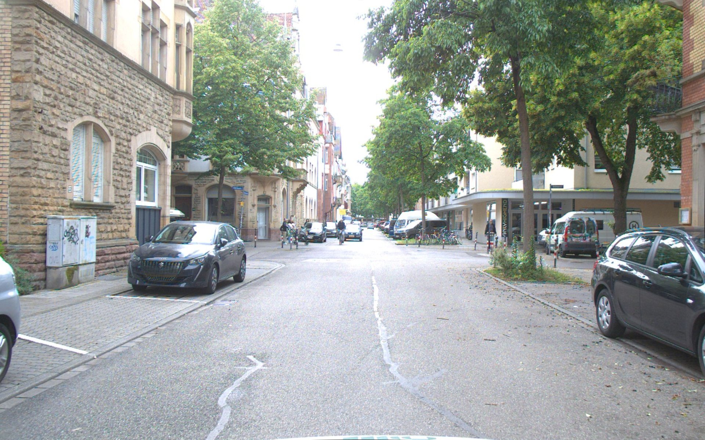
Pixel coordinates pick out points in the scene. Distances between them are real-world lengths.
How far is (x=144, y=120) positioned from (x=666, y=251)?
1423 cm

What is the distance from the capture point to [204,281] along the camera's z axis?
1189cm

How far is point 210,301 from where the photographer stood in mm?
11536

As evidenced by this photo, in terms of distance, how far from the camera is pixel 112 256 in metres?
14.8

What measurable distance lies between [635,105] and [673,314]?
24.0 meters

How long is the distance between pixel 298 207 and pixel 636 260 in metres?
46.8

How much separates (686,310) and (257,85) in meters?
26.2

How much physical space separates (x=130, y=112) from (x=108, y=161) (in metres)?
1.77

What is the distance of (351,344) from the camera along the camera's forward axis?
7425 mm

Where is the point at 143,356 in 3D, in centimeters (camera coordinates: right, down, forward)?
(-246, 154, 679)

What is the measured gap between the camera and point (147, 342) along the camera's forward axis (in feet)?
24.8

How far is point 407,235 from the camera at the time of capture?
127ft

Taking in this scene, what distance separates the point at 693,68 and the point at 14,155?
16245 mm

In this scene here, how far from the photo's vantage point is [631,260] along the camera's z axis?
7921 millimetres

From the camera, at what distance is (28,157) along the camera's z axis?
11.4 meters

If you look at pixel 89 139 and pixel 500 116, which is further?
pixel 500 116

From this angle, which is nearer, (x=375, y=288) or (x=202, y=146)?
(x=375, y=288)

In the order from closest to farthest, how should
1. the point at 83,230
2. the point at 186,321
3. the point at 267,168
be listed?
the point at 186,321 → the point at 83,230 → the point at 267,168

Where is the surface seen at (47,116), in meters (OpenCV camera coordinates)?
(-6.28, -1.92, 11.99)

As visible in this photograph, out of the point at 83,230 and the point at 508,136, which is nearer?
the point at 83,230

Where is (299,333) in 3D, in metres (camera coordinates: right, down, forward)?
(-0.81, 1.53, 8.15)

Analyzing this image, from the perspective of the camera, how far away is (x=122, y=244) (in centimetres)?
1542

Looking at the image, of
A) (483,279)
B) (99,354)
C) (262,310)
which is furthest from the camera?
(483,279)
